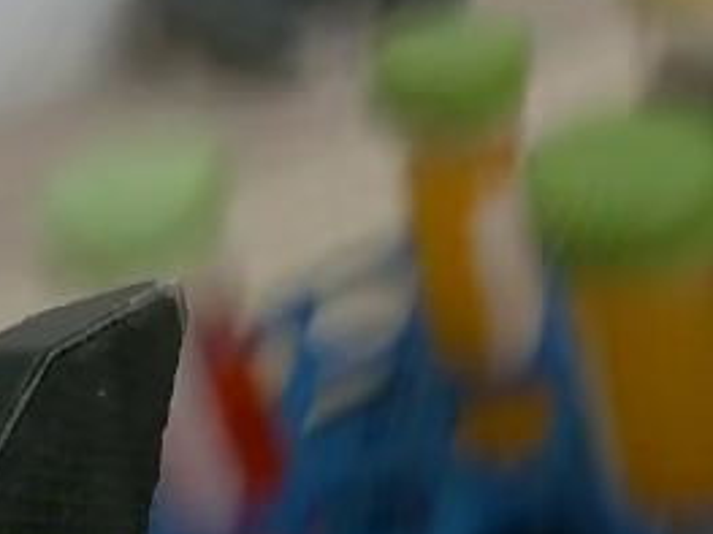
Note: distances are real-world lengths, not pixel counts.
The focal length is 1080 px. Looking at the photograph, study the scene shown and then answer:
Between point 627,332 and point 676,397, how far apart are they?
0.057ft

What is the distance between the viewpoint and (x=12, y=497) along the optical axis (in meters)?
0.069

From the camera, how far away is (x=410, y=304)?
270 millimetres

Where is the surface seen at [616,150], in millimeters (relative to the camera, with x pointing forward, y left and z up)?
(165, -41, 18)

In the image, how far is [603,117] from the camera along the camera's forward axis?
0.174 meters

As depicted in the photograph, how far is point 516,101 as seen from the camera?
0.683 ft

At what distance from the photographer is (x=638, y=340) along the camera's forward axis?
0.564ft

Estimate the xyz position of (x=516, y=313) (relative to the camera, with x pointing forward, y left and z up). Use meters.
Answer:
(0.234, -0.035, -0.010)

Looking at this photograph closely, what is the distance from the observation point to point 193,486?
0.708 ft

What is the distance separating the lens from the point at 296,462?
232 mm

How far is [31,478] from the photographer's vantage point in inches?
2.82

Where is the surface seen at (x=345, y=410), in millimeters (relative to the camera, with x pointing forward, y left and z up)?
(246, 2, -32)

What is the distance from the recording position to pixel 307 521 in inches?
8.55

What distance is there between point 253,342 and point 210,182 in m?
0.040
